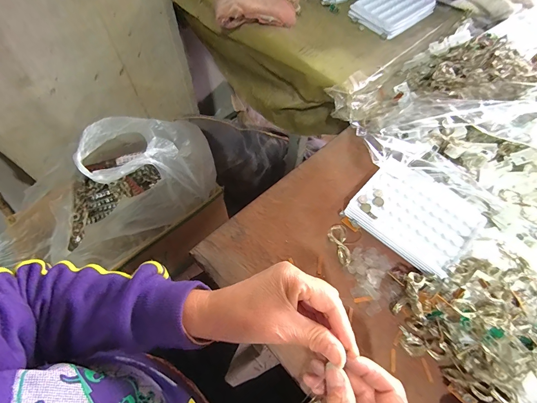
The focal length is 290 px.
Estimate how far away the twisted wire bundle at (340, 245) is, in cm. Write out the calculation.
Endpoints: (334, 225), (345, 267)
Real size ≈ 5.2 cm
Size in pixels = √((345 - 334)² + (267 - 225)²) = 43 px
Distance = focal length · real size / size in pixels = 290 · 5.2 / 43 = 35.1 cm
